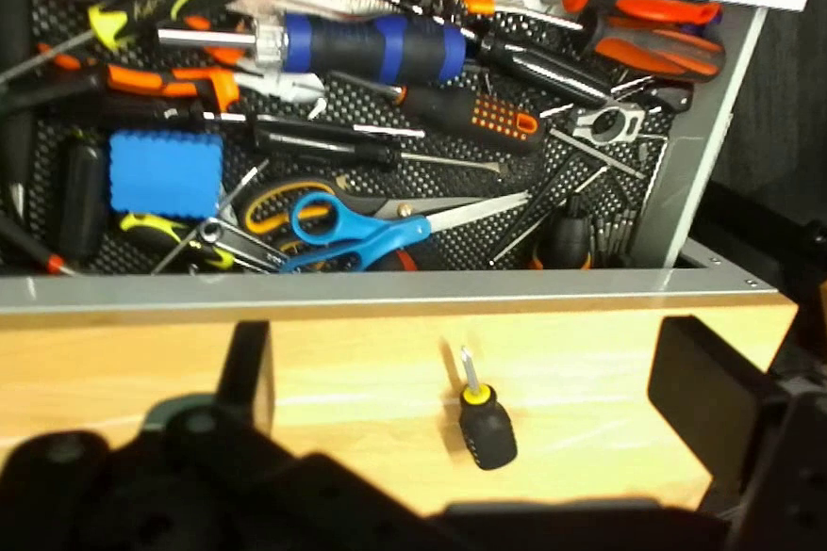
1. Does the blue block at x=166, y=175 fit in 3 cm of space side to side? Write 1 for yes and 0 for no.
0
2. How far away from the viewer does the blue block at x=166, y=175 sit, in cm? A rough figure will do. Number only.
44
